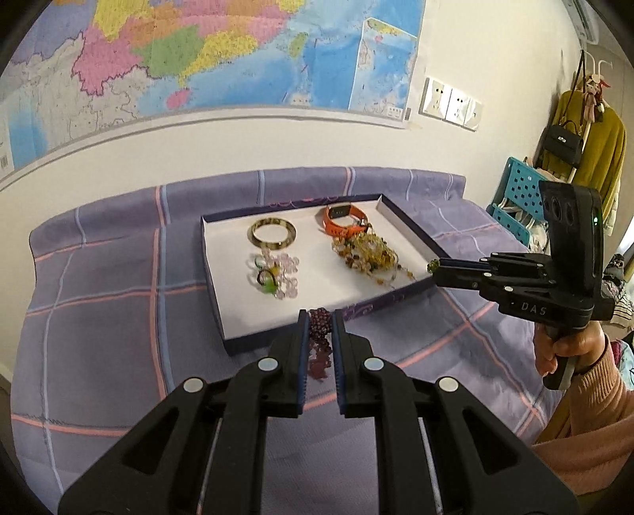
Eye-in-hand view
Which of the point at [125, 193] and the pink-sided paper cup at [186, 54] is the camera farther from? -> Not in this picture.
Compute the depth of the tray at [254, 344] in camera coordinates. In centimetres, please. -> Around 19.6 cm.
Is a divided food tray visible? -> No.
